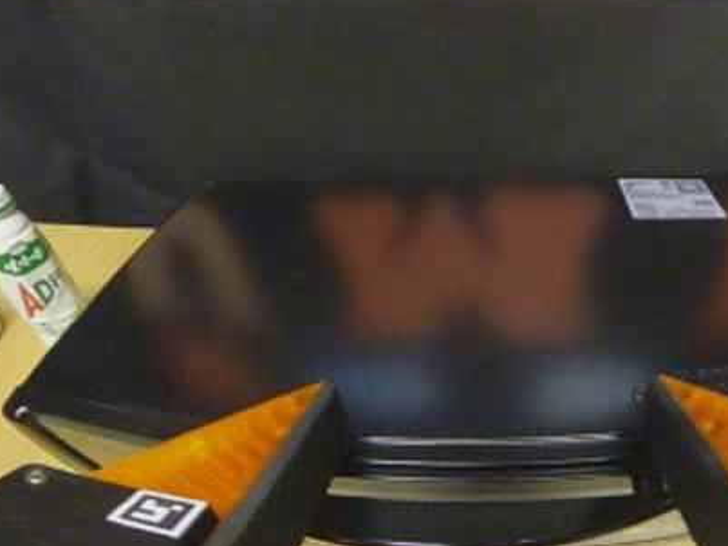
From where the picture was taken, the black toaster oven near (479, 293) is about 241 mm away.
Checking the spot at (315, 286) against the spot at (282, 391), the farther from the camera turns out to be the spot at (315, 286).
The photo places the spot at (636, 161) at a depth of 610 mm.
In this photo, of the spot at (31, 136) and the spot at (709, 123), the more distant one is the spot at (31, 136).
